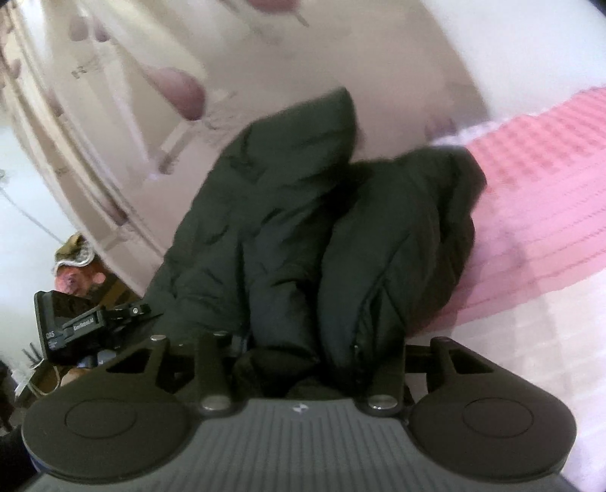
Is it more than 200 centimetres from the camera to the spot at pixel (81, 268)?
nope
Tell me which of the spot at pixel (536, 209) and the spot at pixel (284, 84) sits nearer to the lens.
the spot at pixel (536, 209)
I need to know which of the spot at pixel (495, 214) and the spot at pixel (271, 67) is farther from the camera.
the spot at pixel (271, 67)
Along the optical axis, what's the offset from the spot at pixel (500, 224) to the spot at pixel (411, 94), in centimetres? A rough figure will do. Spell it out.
sixteen centimetres
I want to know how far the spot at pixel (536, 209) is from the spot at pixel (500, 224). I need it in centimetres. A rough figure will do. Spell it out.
four centimetres
